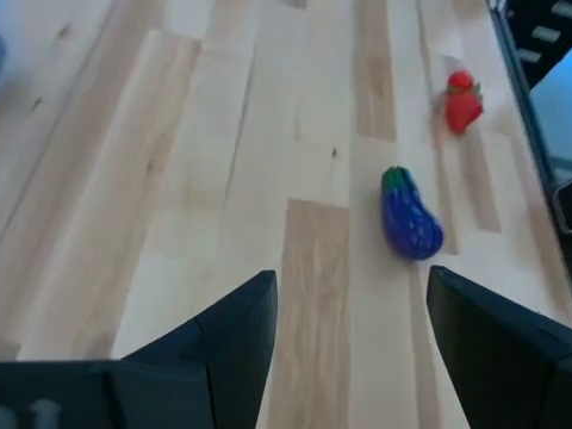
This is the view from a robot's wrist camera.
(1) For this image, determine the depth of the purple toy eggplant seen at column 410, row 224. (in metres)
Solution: approximately 0.259 metres
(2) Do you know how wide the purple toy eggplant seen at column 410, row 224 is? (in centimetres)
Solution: approximately 3.0 centimetres
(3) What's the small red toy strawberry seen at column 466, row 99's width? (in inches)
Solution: approximately 1.2 inches
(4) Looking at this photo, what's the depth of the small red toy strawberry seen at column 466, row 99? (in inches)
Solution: approximately 13.5 inches
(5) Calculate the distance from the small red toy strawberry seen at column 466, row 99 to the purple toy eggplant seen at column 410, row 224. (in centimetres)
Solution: approximately 15.6 centimetres
